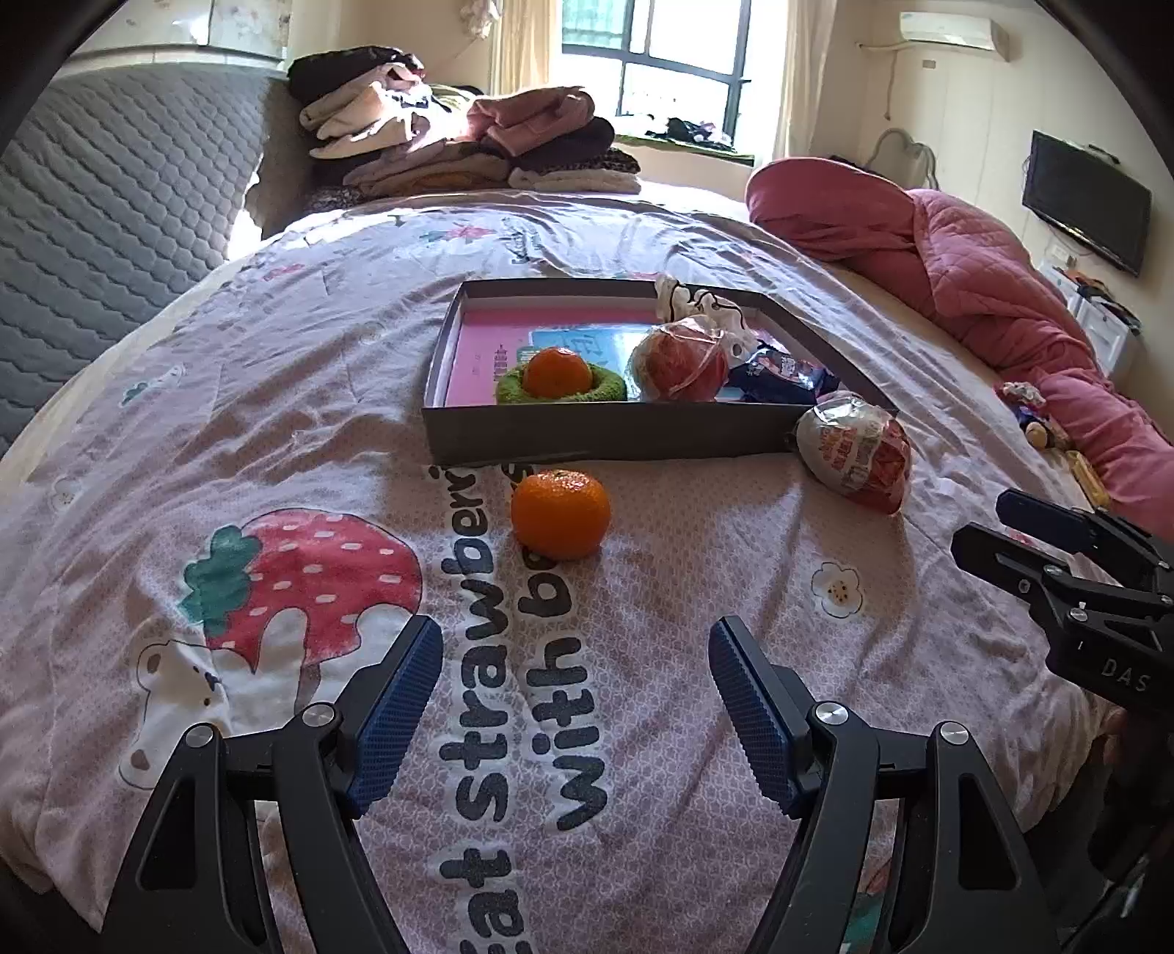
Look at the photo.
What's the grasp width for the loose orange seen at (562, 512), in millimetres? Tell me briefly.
Edge to edge, the loose orange seen at (562, 512) spans 41mm.
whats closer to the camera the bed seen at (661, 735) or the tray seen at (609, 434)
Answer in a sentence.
Depth-wise, of the bed seen at (661, 735) and the tray seen at (609, 434), the nearer is the bed.
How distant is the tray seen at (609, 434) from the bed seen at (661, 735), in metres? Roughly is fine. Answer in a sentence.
In the real scene, the bed seen at (661, 735) and the tray seen at (609, 434) are separated by 0.15m, point to point.
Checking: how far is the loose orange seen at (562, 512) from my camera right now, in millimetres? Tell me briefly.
The loose orange seen at (562, 512) sits 176mm from the camera.
